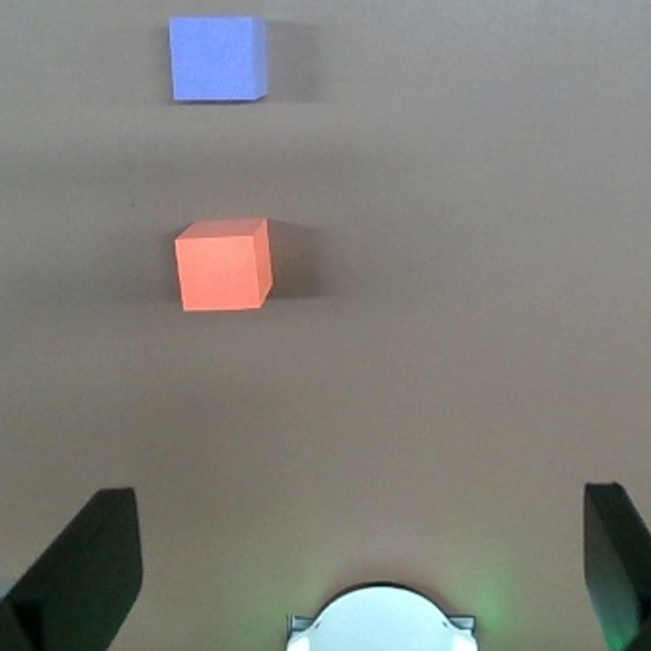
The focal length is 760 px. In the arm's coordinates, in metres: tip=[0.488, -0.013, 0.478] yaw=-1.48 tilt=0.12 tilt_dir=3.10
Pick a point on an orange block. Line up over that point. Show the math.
Orange block: at (223, 254)
Where the gripper would land: (402, 158)
Gap right in the picture ≈ -0.139 m
Gap up in the picture ≈ -0.065 m
Picture right, in the arm's axes = (cos(yaw), sin(yaw)) = (cos(-1.48), sin(-1.48)) = (0.091, -0.996)
Picture up, in the arm's axes = (-sin(yaw), cos(yaw)) = (0.996, 0.091)
Move = gap right × picture right + gap up × picture up = -0.139 × (0.091, -0.996) + (-0.065) × (0.996, 0.091) = (-0.077, 0.133) m
Target = tip + move = (0.488, -0.013) + (-0.077, 0.133) = (0.411, 0.120) m
Length of the move = √((-0.077)² + 0.133²) = 0.154 m
Lined up to begin with (within 0.02 m)? 0.154 ≥ 0.02, so no
